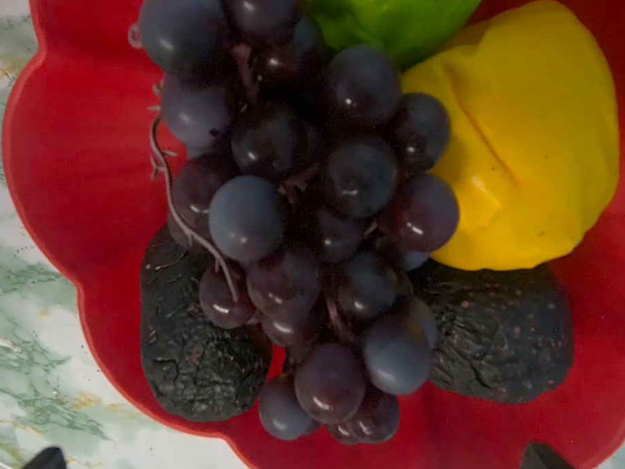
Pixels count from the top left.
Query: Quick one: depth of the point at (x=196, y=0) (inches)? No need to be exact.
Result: 3
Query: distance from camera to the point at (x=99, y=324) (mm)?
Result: 196
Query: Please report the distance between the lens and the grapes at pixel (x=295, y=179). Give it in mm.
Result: 115
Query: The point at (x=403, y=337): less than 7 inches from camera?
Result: yes
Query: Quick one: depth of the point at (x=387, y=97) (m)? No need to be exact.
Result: 0.10
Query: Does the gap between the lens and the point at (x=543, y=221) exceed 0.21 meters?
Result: no
